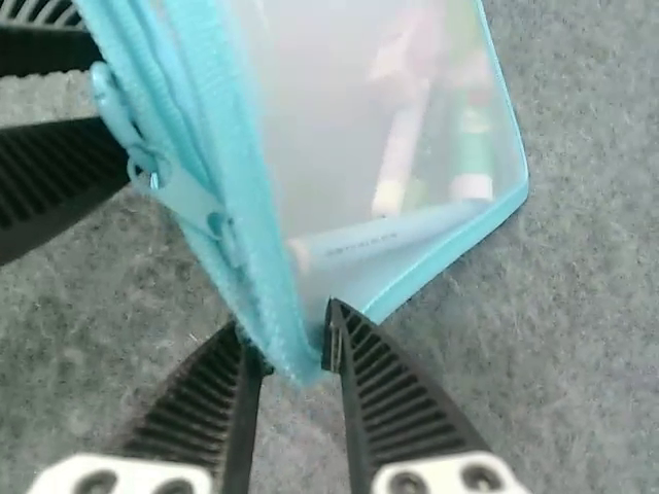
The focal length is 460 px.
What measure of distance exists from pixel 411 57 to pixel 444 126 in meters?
0.035

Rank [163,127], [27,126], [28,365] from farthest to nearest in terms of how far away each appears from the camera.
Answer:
[28,365], [27,126], [163,127]

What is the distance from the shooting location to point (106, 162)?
0.129 meters

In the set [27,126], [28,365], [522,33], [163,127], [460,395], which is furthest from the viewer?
[522,33]

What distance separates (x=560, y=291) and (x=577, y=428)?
69 millimetres

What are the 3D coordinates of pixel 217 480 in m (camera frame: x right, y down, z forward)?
(-0.020, 0.039, 0.078)

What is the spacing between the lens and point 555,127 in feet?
0.906

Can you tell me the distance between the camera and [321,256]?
0.587 ft

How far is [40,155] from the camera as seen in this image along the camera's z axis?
116 mm

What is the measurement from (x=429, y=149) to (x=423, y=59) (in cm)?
4.3

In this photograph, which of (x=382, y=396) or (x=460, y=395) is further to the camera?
(x=460, y=395)

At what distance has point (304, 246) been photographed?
177 mm

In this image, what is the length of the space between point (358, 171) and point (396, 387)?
0.119 meters

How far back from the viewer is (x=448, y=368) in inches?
8.89

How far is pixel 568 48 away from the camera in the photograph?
0.952 ft

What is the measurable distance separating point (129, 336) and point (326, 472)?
104mm

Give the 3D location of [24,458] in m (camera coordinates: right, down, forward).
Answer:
(-0.124, 0.083, 0.182)

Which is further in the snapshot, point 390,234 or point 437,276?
point 437,276

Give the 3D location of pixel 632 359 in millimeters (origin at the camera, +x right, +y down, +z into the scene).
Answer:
(157, 60, 250)

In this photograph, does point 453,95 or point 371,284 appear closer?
point 371,284

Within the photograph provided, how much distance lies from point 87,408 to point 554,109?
0.289 meters

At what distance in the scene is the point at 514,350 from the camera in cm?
23.5

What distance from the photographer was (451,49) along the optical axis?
0.750 ft
